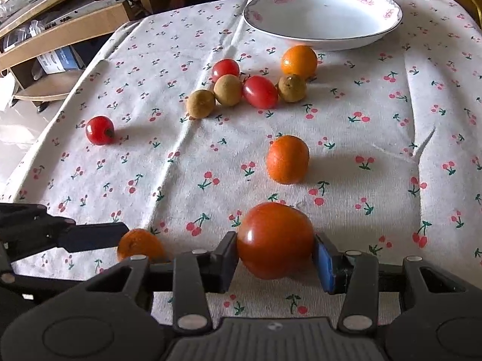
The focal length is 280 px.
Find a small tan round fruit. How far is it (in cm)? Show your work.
Location: (229, 86)
Opposite edges: (213, 90), (242, 90)
Apparent size = 242 − 213 = 29 px
Real size ≈ 2.5 cm
Depth = focal length × real size ÷ apparent size = 280 × 2.5 ÷ 29 = 24.1 cm
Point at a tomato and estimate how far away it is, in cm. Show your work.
Location: (260, 93)
Opposite edges: (249, 103), (271, 82)
Apparent size = √((271 − 249)² + (103 − 82)²) = 30 px
Real size ≈ 2.5 cm
Depth = focal length × real size ÷ apparent size = 280 × 2.5 ÷ 30 = 23.3 cm
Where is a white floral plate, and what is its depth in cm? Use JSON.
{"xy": [331, 16], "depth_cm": 30.8}
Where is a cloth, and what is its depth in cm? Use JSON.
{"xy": [434, 161], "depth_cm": 18.3}
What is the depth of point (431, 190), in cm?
17.2
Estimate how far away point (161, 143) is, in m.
0.23
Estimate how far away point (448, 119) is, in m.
0.20
